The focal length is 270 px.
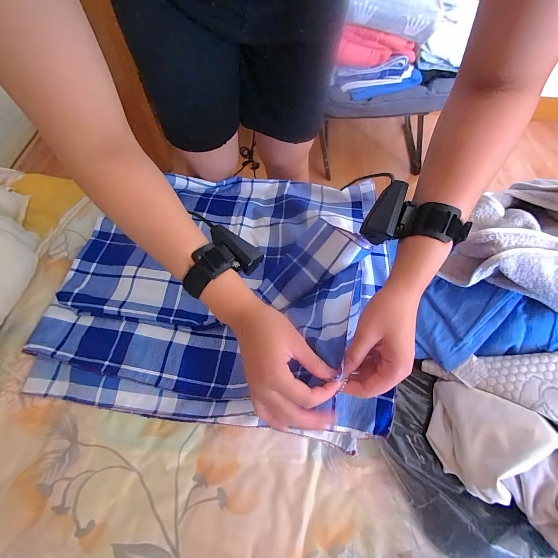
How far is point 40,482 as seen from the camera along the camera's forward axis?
38.4 centimetres

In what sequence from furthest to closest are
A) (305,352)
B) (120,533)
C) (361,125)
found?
(361,125) > (120,533) > (305,352)

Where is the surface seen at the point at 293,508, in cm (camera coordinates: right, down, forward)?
(2.0, 31.7, 37.9)

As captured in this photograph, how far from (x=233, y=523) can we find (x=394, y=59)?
48.31 inches

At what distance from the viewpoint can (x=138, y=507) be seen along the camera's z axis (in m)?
0.38

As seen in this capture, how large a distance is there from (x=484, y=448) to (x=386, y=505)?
0.521ft

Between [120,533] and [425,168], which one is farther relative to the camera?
[120,533]

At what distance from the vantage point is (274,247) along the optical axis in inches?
21.84

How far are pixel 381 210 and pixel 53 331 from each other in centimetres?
54.0

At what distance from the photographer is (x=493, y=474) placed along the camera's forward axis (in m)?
0.32

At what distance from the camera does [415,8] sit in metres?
0.73

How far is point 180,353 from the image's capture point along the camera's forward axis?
1.498 ft

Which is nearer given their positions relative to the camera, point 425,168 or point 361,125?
point 425,168

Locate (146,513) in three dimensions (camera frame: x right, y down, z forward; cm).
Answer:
(-18.1, 31.9, 37.4)

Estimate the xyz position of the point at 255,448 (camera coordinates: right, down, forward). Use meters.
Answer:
(-0.034, 0.252, 0.408)

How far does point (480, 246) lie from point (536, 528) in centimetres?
33.8

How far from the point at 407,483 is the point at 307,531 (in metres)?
0.15

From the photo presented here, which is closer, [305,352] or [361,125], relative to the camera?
[305,352]

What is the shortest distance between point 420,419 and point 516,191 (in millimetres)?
392

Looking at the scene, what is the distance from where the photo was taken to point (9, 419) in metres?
0.41

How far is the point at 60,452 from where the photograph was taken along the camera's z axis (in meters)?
0.40

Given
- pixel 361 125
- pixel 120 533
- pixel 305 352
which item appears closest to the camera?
pixel 305 352

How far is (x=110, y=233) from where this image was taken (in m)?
0.57
